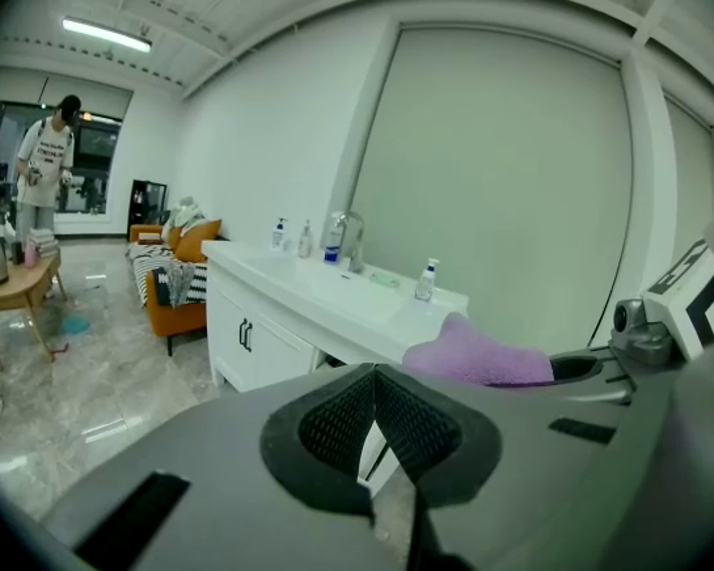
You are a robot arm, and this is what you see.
camera-to-point at column 265, row 146 distance: 116.8 cm
the point at column 374, row 316 compared to the point at column 222, row 113, nearer: The point at column 374, row 316
the point at column 400, row 221 depth (from camera): 99.4 cm
